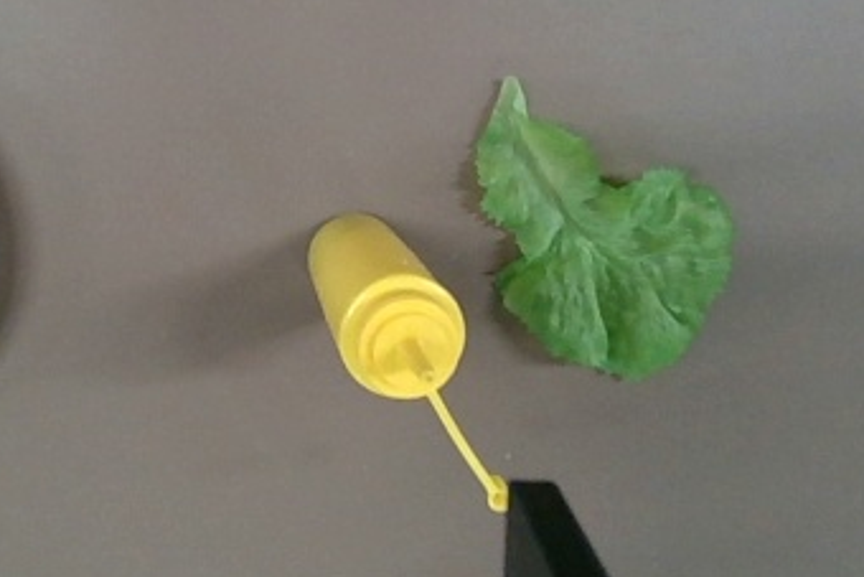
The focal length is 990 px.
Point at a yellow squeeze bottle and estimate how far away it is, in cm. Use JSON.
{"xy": [395, 319], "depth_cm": 35.6}
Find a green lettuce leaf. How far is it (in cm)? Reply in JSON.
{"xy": [616, 280], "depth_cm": 50.1}
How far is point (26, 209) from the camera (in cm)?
49.0
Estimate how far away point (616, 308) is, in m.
0.502
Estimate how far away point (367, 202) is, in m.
0.499
